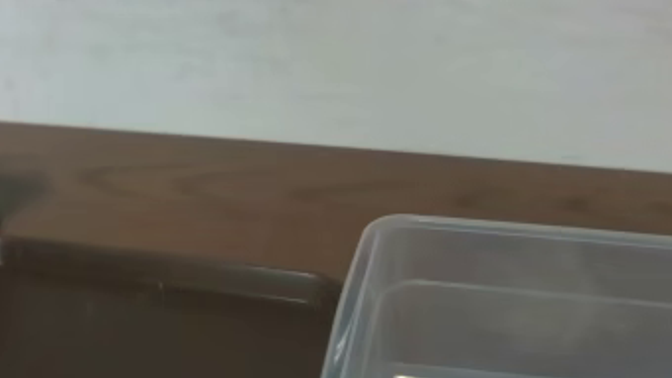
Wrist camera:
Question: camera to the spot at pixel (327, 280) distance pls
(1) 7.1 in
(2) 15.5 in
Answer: 2

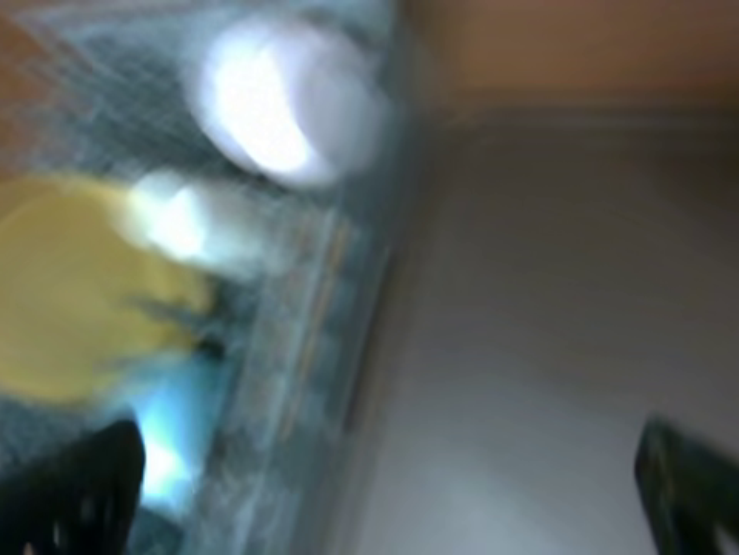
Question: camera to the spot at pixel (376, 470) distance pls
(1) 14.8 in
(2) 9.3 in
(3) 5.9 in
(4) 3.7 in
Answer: 1

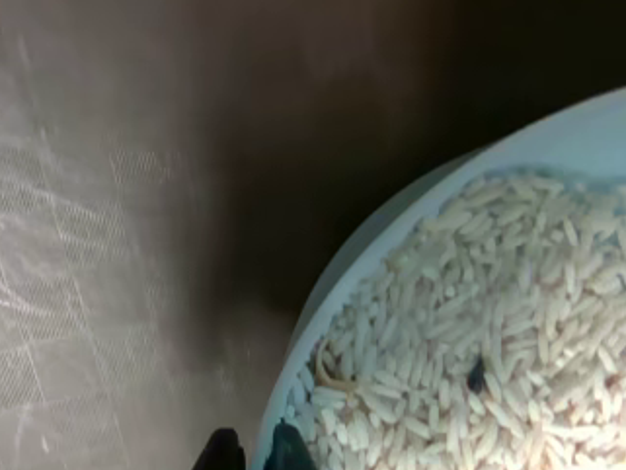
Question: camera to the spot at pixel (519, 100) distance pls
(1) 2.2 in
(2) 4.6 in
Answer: 2

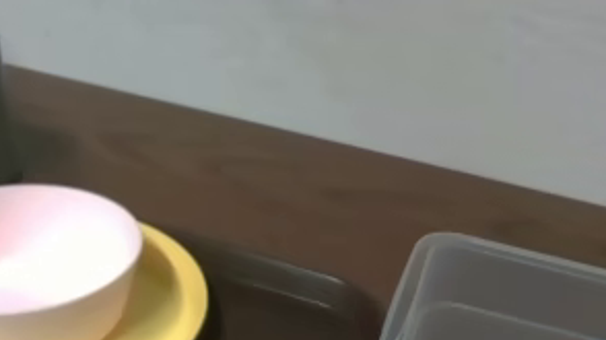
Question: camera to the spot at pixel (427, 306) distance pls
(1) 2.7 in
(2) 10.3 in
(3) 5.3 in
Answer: 2

